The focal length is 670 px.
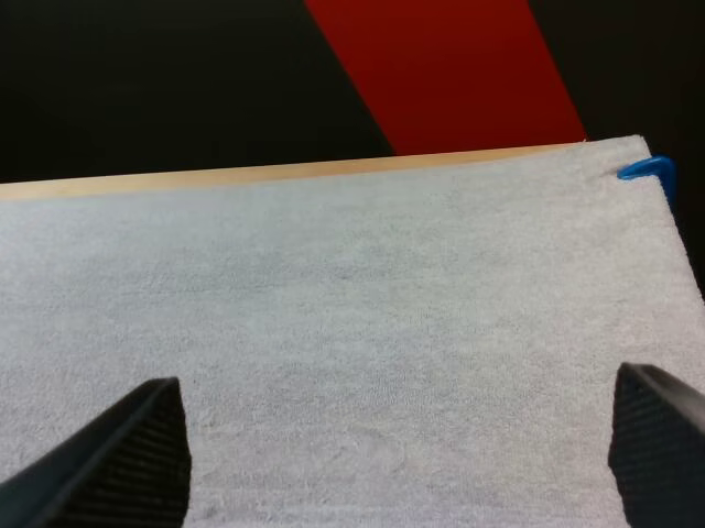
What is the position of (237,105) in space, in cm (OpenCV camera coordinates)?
(-19.8, -27.4, 108.5)

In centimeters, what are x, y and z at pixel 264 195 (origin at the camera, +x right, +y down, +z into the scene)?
(-11.0, -9.1, 77.2)

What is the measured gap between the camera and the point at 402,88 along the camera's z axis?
107.4 centimetres

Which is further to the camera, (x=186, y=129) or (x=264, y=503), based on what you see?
(x=186, y=129)

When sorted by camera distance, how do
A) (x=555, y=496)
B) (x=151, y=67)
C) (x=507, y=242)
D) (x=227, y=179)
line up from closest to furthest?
1. (x=555, y=496)
2. (x=507, y=242)
3. (x=227, y=179)
4. (x=151, y=67)

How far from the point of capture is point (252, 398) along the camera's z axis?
0.526m

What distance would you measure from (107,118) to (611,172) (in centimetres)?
81.7

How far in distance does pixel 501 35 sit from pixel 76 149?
73.1 cm

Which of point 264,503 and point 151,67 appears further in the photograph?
point 151,67

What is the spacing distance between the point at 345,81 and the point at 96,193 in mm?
422

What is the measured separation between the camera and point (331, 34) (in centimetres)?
103.5

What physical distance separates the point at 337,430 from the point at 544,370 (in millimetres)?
160

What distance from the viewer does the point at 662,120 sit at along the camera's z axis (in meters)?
1.048

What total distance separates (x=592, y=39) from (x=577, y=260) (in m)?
0.538

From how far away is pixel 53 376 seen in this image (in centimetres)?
58.7

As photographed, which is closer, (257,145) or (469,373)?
(469,373)

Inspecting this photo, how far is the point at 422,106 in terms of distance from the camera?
108.8 centimetres

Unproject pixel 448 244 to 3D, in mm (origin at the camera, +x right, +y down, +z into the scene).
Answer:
(85, -28, 642)

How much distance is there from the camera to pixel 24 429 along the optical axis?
54.1cm

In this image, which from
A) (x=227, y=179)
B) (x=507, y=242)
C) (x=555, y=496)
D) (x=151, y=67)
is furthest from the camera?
(x=151, y=67)

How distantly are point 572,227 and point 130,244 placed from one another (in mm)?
461

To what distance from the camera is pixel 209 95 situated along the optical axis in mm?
1078

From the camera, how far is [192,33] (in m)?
1.022
